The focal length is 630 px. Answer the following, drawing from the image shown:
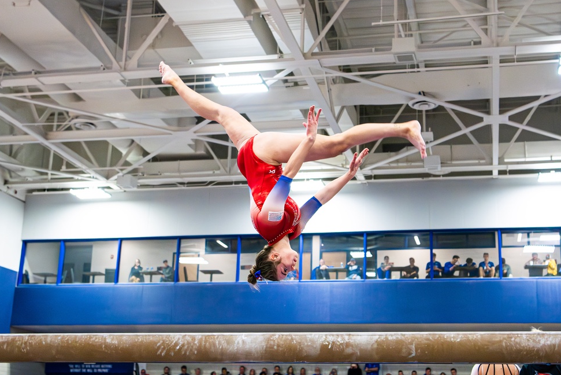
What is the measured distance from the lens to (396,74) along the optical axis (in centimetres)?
1332

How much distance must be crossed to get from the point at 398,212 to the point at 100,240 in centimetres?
976

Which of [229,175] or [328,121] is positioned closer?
[328,121]

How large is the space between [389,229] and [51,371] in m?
12.2

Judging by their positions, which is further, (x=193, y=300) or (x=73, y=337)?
(x=193, y=300)

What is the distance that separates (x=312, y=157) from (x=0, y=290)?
17.5m

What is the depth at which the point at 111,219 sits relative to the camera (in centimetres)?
2074

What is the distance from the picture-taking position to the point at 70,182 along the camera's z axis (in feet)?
64.7

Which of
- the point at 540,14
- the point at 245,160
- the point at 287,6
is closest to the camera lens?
the point at 245,160

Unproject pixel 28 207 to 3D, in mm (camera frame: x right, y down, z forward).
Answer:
(-8580, 679, 21404)

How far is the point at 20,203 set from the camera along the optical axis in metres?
21.2

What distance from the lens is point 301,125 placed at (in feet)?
49.1

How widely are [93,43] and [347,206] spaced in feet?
31.8

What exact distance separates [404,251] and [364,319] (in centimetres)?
240

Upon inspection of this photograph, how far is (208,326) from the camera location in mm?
19136

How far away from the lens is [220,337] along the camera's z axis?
184 inches

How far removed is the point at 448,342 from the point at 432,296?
14.0 metres

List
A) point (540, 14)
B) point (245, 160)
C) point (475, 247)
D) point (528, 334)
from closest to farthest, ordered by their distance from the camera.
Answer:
point (528, 334)
point (245, 160)
point (540, 14)
point (475, 247)

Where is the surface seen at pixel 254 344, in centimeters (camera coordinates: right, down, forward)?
(-19, 114, 456)

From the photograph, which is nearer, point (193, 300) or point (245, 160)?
point (245, 160)

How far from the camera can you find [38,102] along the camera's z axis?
1347 cm

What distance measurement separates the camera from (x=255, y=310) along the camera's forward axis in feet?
61.0

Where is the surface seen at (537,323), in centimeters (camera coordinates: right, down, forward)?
(700, 370, 1714)
